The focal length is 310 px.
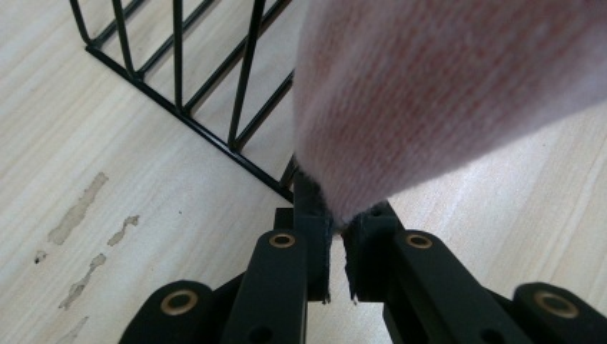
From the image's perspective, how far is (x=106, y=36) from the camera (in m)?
0.169

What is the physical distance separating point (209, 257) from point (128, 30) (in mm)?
132

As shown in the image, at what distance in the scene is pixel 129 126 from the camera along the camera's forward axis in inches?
6.34

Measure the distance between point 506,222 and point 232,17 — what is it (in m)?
0.184

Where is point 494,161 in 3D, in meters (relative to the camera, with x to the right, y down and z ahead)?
(0.102, -0.006, 0.164)

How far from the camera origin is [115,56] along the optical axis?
168 millimetres

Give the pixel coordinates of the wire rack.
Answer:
(178, 78)

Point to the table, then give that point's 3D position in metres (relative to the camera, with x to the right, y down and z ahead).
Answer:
(108,178), at (-0.099, 0.003, 0.156)

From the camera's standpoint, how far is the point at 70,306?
14.5 centimetres

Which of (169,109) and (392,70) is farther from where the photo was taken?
(169,109)

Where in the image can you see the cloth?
(430,92)

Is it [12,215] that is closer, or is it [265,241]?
[265,241]

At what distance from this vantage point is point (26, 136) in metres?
0.159

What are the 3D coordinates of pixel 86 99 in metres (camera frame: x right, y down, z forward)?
(-0.115, -0.038, 0.163)

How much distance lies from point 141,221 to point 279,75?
0.340 feet

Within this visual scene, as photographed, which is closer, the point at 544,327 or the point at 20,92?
the point at 544,327

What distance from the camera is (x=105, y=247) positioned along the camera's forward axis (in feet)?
0.492

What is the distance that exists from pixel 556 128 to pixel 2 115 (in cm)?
29.5

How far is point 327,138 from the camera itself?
3.12 inches

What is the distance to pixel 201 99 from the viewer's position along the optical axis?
6.51 inches
